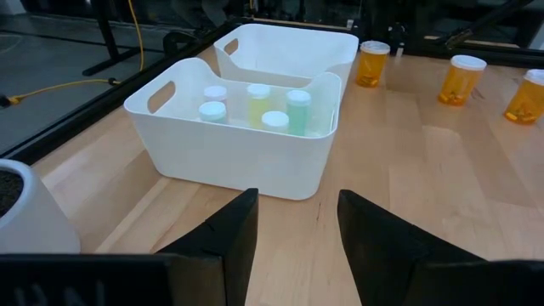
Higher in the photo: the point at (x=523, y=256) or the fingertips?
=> the fingertips
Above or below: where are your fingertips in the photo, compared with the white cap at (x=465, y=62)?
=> below
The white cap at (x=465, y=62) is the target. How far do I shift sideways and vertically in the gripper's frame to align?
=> 26.8 cm to the right; 4.7 cm up
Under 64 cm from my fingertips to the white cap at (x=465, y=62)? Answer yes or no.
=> yes
